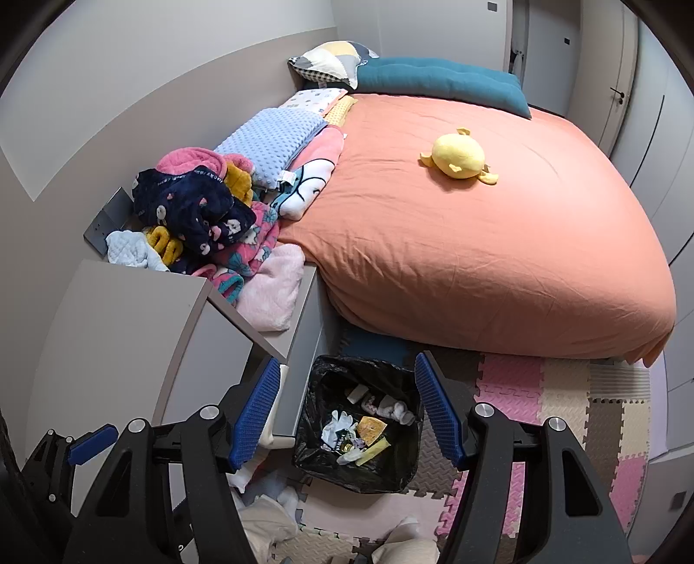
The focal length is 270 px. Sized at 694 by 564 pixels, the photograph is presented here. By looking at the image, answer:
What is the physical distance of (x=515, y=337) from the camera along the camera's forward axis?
28.97 inches

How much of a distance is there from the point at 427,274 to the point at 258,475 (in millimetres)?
891

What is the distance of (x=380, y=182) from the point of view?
77.6 centimetres

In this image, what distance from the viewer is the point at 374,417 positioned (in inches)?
32.71

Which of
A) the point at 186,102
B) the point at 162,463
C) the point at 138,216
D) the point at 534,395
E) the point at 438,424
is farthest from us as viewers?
the point at 534,395

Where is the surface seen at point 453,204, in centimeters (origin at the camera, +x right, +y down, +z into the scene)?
(30.9, -25.2, 70.4)

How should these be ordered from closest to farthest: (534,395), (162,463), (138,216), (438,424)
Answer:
(162,463), (438,424), (138,216), (534,395)

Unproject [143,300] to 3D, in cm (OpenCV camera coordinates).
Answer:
(-28.9, 1.2, 29.7)

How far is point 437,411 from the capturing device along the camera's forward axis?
0.294 ft

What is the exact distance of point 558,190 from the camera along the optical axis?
2.310ft

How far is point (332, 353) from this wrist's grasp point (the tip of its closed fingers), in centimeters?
84.2

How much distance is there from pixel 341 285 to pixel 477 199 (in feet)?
1.602

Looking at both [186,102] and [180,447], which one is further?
[186,102]

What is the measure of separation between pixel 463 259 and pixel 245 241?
20.77 inches

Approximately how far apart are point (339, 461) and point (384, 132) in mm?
1231

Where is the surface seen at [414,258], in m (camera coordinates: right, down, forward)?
(0.167, -0.081, 0.642)

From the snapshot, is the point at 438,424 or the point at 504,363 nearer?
the point at 438,424

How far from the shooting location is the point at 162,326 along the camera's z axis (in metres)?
0.270

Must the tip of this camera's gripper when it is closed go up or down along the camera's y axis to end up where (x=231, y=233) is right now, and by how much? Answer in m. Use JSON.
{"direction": "up", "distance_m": 0.163}

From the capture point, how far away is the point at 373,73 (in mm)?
1179

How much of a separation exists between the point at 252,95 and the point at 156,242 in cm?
90.1

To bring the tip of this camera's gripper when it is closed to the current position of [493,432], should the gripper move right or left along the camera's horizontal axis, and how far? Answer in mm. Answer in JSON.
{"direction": "right", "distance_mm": 44}

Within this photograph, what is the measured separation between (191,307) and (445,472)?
904mm

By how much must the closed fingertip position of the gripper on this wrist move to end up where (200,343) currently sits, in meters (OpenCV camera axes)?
(-0.188, 0.030, 0.169)

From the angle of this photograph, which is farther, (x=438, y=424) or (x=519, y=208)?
(x=519, y=208)

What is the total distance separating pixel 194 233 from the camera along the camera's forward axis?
0.465m

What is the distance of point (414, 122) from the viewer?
1006 millimetres
